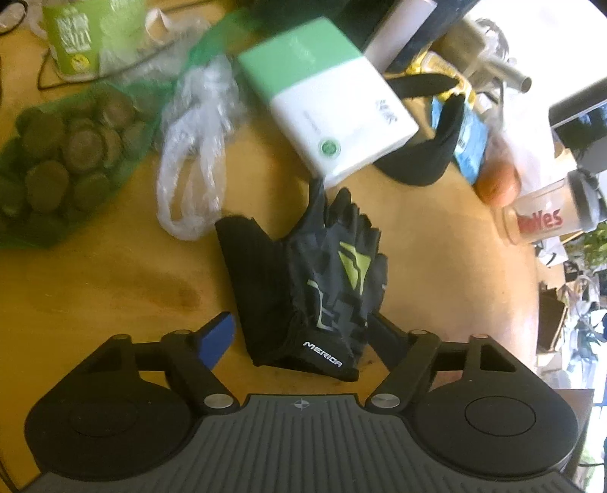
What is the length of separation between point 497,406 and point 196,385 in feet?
0.256

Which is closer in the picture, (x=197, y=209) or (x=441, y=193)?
(x=197, y=209)

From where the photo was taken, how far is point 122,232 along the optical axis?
0.534 feet

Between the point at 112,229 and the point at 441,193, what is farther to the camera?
the point at 441,193

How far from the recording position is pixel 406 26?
174 mm

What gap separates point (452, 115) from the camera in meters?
0.219

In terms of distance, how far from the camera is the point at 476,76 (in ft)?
1.157

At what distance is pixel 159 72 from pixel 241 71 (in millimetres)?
67

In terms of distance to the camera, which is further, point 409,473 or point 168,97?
point 168,97

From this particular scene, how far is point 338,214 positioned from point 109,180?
172mm

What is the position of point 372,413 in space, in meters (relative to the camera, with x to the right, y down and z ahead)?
(0.016, 0.037, 0.056)

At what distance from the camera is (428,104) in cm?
35.3

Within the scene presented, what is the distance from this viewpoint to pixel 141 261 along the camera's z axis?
165mm

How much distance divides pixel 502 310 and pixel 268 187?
1.245 ft

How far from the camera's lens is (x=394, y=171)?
0.269m

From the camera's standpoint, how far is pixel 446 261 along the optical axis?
0.963 feet

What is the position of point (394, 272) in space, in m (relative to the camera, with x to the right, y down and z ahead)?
(0.088, 0.019, 0.254)

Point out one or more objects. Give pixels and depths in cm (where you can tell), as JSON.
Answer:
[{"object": "green-and-white tissue pack", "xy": [326, 102], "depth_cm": 18.7}, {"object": "wooden table", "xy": [95, 273], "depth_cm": 14.9}, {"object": "clear plastic bag", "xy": [194, 152]}]
